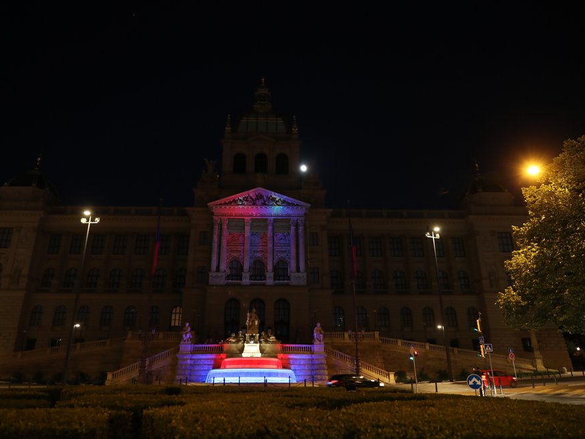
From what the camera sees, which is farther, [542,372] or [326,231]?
[326,231]

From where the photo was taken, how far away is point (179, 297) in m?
57.1

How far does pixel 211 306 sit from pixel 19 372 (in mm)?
20166

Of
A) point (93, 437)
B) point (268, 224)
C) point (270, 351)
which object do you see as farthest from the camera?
point (268, 224)

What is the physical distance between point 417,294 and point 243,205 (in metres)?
27.5

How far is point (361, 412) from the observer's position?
955 centimetres

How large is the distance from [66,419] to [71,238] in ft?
191

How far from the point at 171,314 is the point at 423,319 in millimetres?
34215

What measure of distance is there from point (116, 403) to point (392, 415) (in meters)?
7.77

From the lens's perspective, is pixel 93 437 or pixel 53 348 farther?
pixel 53 348

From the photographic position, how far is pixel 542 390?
29.2 meters

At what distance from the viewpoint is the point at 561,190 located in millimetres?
25703

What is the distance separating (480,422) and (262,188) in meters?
48.6

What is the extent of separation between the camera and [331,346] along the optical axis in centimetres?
4503

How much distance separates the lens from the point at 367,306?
59159 millimetres

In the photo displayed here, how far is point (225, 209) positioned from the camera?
5484 cm

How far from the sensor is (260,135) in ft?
208

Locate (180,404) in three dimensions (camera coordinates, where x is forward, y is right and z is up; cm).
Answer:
(1212, -323, -532)

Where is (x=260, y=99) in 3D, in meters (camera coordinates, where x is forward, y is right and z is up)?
(69.35, -5.30, 19.52)

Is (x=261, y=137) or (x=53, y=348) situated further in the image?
(x=261, y=137)

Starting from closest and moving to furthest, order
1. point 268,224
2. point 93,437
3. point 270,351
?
point 93,437
point 270,351
point 268,224

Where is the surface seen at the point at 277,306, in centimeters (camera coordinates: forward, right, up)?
(5163, -190, -1052)

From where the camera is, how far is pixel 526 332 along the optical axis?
2203 inches
